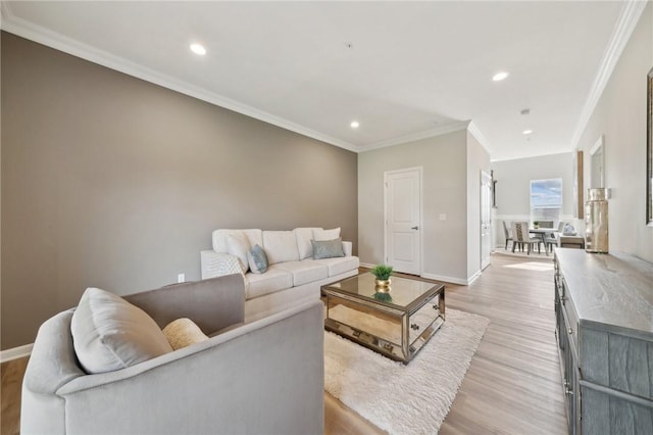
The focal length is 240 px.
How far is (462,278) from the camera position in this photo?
12.8 ft

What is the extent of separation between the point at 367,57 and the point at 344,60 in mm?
232

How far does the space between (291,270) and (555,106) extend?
4351 mm

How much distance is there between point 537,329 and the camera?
7.73 ft

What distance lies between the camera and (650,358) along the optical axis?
26.5 inches

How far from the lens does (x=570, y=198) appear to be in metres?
6.49

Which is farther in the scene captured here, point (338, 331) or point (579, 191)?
point (579, 191)

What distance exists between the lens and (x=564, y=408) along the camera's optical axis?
1.41 meters

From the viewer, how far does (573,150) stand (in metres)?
5.15

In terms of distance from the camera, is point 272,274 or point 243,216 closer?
point 272,274

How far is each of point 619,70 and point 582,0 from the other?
0.89 metres

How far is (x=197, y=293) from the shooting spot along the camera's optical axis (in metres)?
1.47

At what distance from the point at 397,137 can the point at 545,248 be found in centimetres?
521

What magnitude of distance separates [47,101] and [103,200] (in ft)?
2.97

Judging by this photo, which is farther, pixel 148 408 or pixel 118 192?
pixel 118 192

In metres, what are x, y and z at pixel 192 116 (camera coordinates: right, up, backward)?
(-1.64, 1.23, -2.91)

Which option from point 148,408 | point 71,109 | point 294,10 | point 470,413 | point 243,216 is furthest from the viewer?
point 243,216

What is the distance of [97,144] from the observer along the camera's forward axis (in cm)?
227

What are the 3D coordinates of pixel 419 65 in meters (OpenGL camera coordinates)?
(0.96, 1.56, -2.45)

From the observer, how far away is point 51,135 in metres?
2.06

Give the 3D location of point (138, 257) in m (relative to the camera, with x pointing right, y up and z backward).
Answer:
(-1.96, -0.42, -2.48)

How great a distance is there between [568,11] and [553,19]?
0.09 meters

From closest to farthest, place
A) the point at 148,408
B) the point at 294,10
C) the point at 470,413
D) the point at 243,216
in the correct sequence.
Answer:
the point at 148,408 < the point at 470,413 < the point at 294,10 < the point at 243,216
